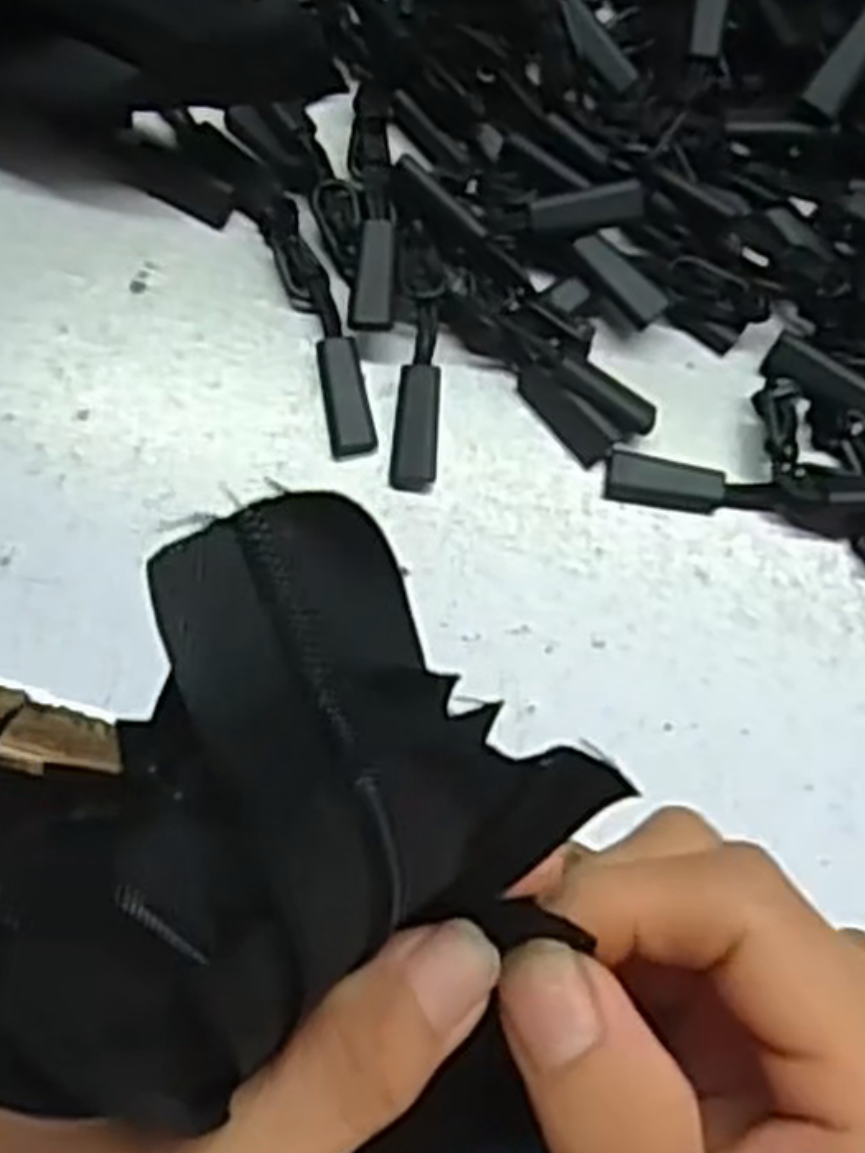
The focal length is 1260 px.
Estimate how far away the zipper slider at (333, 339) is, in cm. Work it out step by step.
Opposite edges: (277, 192), (363, 458)
Real span ≈ 5.8 cm
Apparent span = √((363 - 277)² + (458 - 192)²) = 280 px
Depth = focal length × real span / apparent span = 1260 × 5.8 / 280 = 26.1 cm
